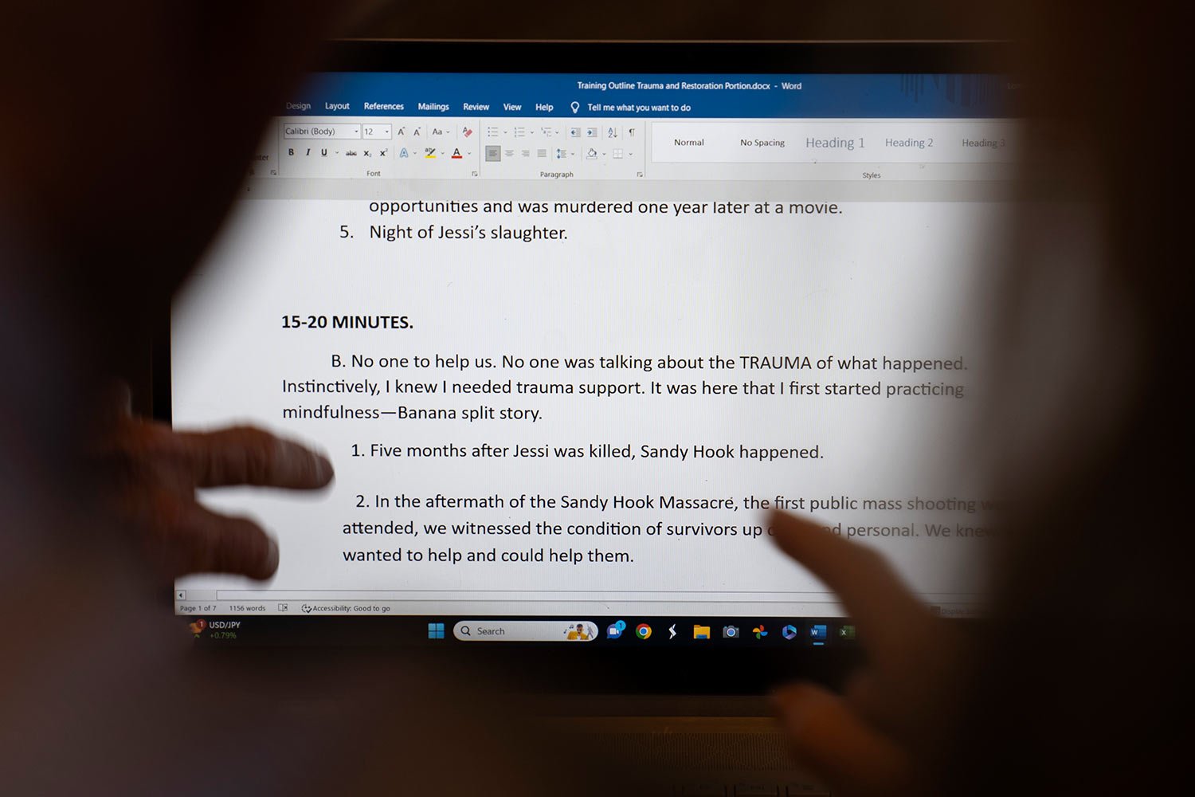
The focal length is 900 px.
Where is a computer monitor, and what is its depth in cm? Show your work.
Position in the image: (605, 341)
Edges: (162, 412), (993, 269)
Apparent span = sqrt((993 - 162)^2 + (412 - 269)^2) = 843 px
Real span: about 28.0 cm
Distance = focal length * real span / apparent span = 900 * 28.0 / 843 = 29.9 cm
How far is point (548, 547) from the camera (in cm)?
30.4
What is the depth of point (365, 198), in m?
0.299
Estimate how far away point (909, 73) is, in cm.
29.3
